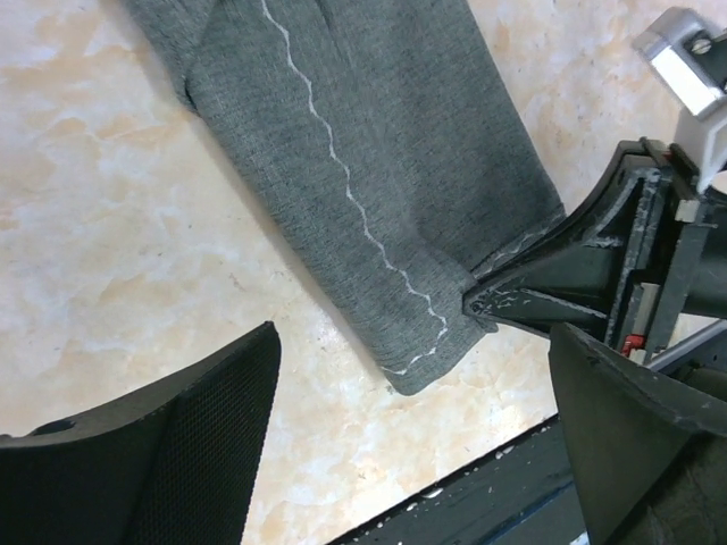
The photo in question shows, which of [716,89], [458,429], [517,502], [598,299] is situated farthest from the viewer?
[517,502]

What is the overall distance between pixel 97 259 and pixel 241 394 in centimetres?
14.2

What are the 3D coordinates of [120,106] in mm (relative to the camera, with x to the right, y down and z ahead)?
(-104, -72, 222)

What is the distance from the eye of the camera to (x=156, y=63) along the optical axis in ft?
0.739

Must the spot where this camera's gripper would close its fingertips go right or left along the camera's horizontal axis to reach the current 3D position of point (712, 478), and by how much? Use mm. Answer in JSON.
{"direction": "right", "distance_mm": 32}

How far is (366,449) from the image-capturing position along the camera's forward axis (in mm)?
300

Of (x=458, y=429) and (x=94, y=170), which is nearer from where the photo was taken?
(x=94, y=170)

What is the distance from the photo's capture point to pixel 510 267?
25.9 centimetres

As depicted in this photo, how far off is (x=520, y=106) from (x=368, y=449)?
243 mm

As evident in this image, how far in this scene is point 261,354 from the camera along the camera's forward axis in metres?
0.135

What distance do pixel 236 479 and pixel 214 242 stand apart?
0.493ft

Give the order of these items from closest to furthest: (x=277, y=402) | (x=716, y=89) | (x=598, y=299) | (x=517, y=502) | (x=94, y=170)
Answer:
(x=716, y=89) < (x=94, y=170) < (x=598, y=299) < (x=277, y=402) < (x=517, y=502)

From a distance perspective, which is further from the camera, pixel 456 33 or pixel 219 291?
pixel 456 33

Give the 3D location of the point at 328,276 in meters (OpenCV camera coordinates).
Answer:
(-0.017, 0.002, 0.255)

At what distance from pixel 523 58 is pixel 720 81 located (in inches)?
6.13

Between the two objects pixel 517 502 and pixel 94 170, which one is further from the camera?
pixel 517 502

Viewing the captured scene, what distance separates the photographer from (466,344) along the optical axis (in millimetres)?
284

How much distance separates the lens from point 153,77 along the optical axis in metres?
0.225

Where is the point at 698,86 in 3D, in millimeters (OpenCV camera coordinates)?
(134, -75, 183)

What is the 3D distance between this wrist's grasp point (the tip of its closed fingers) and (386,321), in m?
0.115

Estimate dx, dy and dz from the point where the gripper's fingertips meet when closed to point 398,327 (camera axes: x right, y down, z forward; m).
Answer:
(0.003, 0.010, 0.116)

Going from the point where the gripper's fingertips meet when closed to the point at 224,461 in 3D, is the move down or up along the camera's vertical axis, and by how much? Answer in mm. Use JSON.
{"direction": "down", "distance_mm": 22}

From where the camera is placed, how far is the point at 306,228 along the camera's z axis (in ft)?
0.812

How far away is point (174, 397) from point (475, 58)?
0.263 m

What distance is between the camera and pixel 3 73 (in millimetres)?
204

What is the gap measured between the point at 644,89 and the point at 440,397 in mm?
297

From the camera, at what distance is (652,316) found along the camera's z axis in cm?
21.5
